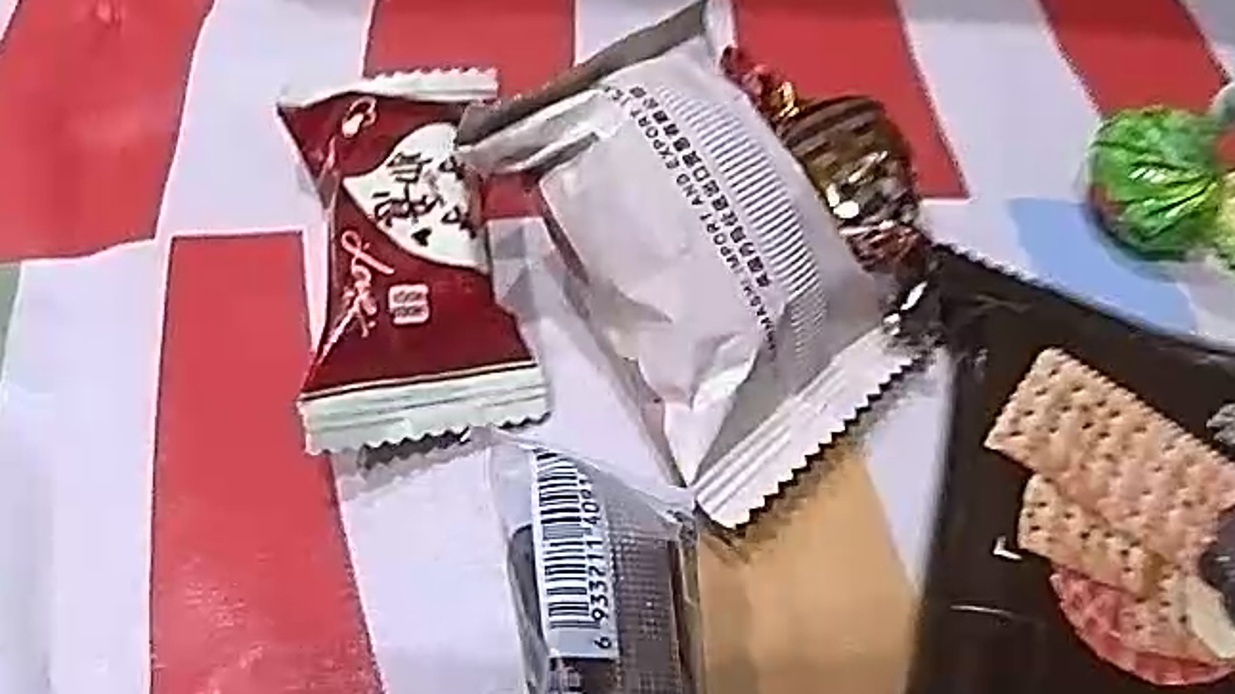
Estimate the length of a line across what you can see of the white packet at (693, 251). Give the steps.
Actual size ≈ 6.1 cm
Edges: (576, 67), (820, 450)
Size in the image = √((820 − 576)² + (450 − 67)²) = 454 px
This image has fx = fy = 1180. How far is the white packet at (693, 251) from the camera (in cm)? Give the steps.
Depth = focal length × actual size / size in the image = 1180 × 6.1 / 454 = 15.9 cm
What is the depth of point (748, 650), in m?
0.148
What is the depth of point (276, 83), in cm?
19.1
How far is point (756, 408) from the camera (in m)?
0.155
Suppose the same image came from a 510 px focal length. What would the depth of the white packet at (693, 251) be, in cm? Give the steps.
Depth = focal length × actual size / size in the image = 510 × 6.1 / 454 = 6.9 cm
